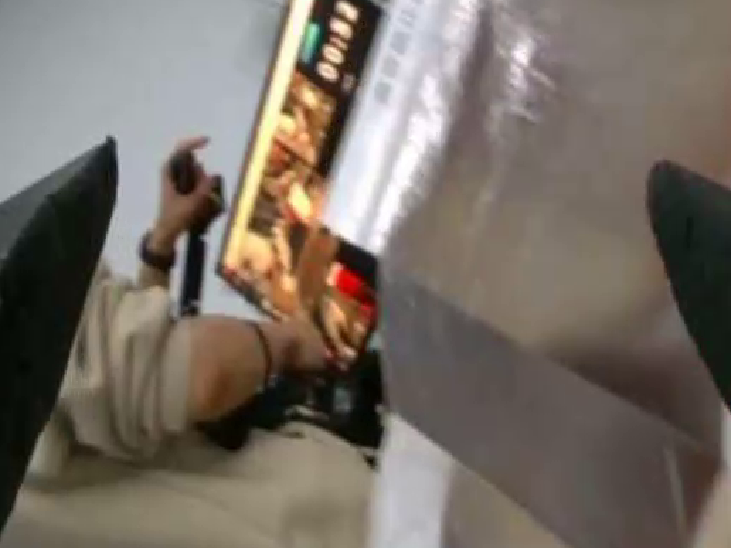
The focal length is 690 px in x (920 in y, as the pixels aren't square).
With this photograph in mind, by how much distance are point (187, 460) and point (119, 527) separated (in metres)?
0.108

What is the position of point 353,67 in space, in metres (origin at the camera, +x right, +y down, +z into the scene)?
(-0.025, -0.297, 1.292)

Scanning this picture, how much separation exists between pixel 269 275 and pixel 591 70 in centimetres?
138.0

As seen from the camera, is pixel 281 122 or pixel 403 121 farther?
pixel 281 122

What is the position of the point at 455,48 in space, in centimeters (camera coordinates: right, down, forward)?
(5.0, -9.6, 38.7)

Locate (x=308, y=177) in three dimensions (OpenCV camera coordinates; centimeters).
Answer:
(-12.7, -16.0, 148.9)

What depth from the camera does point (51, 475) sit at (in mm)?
764

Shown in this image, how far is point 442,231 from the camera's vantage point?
41.3 centimetres

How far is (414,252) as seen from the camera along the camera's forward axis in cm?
41.7

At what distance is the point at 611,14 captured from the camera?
34.4 cm

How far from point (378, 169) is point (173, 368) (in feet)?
1.588

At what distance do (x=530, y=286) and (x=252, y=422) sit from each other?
0.586 m

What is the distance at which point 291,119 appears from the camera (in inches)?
55.60

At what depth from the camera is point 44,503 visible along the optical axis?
29.73 inches

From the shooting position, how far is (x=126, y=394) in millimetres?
785

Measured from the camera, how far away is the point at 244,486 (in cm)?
86.0

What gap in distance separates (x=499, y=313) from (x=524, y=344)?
2.0 cm

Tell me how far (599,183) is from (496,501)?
0.147m

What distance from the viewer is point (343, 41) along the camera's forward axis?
1.271 m

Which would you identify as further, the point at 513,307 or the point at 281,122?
the point at 281,122
